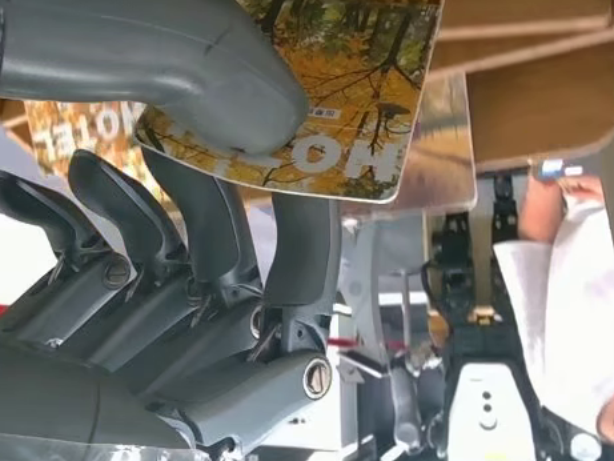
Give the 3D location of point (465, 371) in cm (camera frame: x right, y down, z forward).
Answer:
(53.4, 47.6, 194.2)

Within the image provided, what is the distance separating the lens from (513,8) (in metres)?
0.148

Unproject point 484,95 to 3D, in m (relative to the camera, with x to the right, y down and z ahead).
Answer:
(0.058, -0.044, 0.193)

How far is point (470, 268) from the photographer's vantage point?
212.3 centimetres

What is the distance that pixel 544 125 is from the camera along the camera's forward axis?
0.184 m

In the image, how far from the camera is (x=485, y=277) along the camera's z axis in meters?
2.111

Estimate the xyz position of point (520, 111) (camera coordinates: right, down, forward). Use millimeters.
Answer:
(68, -38, 188)

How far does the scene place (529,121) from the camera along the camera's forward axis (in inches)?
7.34

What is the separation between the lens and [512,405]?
1.871m

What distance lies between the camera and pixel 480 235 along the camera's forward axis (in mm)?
2212

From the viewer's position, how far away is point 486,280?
2105 mm

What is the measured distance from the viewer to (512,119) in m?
0.189
